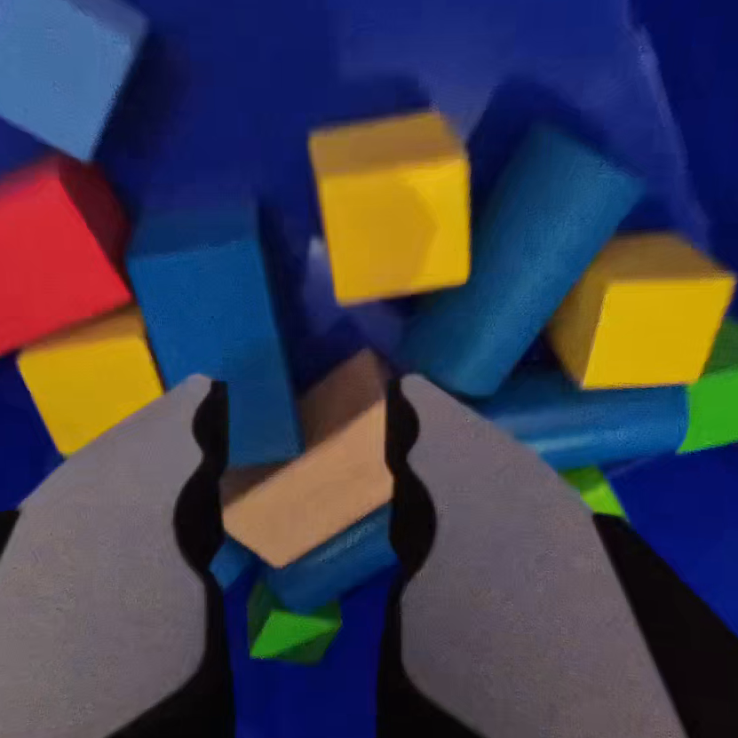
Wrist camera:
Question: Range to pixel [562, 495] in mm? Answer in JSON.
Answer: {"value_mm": 98}

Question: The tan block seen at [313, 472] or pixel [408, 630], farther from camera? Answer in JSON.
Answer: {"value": "tan block seen at [313, 472]"}

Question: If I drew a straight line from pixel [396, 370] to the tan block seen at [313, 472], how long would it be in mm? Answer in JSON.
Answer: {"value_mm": 36}

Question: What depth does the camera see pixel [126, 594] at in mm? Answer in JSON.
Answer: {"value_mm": 77}

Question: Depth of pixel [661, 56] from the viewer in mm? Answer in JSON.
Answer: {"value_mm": 174}

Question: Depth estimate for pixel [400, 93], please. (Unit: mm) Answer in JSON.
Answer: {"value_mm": 175}

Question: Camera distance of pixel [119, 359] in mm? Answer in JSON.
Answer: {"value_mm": 160}

